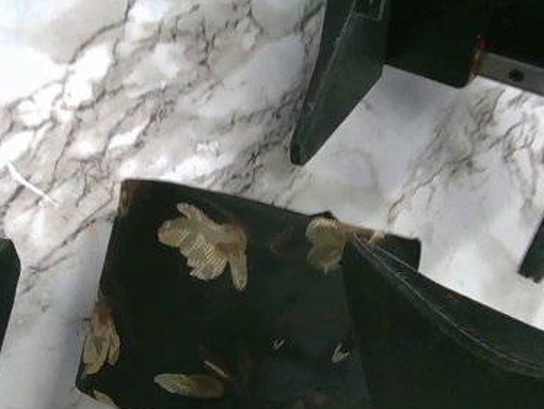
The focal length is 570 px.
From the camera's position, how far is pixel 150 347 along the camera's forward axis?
0.17 metres

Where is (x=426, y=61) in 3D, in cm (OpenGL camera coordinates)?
(6.8, 6.4, -26.0)

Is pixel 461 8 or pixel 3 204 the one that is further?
pixel 461 8

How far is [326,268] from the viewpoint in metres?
0.18

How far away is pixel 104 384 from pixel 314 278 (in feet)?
0.24

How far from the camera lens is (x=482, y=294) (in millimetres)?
315

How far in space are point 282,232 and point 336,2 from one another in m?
0.10

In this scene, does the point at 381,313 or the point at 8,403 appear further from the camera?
the point at 8,403

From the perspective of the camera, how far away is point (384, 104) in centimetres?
31.7

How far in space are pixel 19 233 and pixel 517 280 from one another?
0.857ft

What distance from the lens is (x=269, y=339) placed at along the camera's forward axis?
17.5cm

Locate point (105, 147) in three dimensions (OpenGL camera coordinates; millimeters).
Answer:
(-70, 24, -234)

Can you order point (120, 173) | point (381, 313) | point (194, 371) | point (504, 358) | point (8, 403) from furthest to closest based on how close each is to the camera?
point (120, 173) > point (8, 403) > point (194, 371) > point (381, 313) > point (504, 358)

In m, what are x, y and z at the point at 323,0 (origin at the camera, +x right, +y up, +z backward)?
(0.028, 0.113, -0.315)

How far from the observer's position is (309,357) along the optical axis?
18.2 cm

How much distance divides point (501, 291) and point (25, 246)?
24.5 cm

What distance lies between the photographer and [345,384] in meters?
0.19

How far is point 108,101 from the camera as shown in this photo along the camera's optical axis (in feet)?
0.78

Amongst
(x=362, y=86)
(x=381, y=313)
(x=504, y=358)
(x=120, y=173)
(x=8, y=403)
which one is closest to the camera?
(x=504, y=358)

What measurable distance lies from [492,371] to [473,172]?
0.27 metres

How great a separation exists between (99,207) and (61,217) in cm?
1.6

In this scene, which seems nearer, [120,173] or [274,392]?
[274,392]

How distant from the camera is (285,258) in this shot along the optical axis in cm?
17.5
